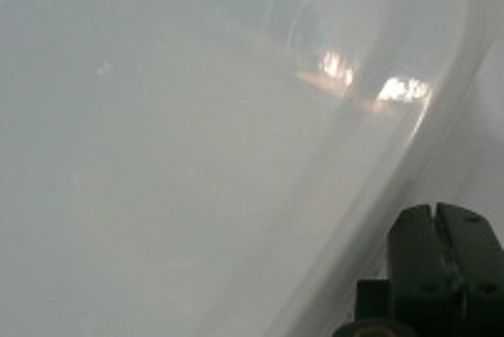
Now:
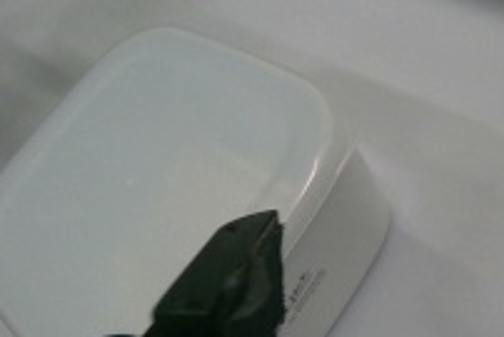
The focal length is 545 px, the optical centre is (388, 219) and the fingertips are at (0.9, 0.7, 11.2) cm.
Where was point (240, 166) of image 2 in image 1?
[287, 63]
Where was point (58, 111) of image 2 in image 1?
out of view
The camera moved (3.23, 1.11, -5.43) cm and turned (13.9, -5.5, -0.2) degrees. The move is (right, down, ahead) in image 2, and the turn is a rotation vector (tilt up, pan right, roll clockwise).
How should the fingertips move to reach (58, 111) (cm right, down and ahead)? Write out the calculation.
Match in image 1: out of view, so can't triangulate
Depth by eye: about 20.2 cm
Right of the camera: about -12.4 cm
Down from the camera: about -4.0 cm
From the fingertips = (right, down, depth) - fingertips = (-12.4, -4.0, 20.2) - (0.9, 0.7, 11.2) = (-13.3, -4.7, 9.0) cm
Is that point where the fingertips would close? no
